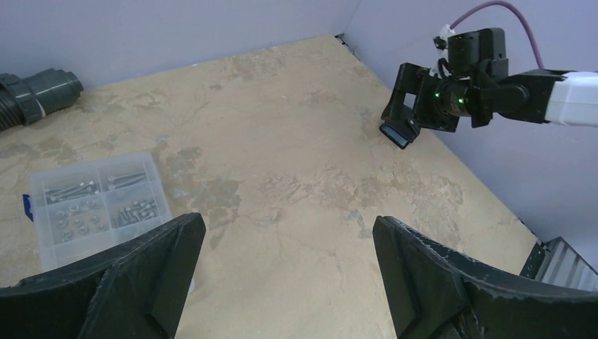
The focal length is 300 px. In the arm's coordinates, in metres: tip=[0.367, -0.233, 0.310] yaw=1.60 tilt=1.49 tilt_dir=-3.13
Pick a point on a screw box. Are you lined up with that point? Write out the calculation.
Screw box: pixel (95, 201)
Going straight down, the gripper lands at: (227, 327)
Offset right in the image ~ -0.182 m
Offset up in the image ~ 0.120 m
Image right, in the arm's axes = (cos(yaw), sin(yaw)) = (cos(1.60), sin(1.60)) = (-0.029, 1.000)
Image up, in the arm's axes = (-sin(yaw), cos(yaw)) = (-1.000, -0.029)
Move = offset right * image right + offset up * image up = -0.182 * (-0.029, 1.000) + 0.120 * (-1.000, -0.029) = (-0.115, -0.185) m
Target = tip + move = (0.367, -0.233) + (-0.115, -0.185) = (0.252, -0.418) m
Distance to move = sqrt((-0.115)**2 + (-0.185)**2) = 0.218 m
Lined up (within 0.02 m)? 0.218 >= 0.02, so no
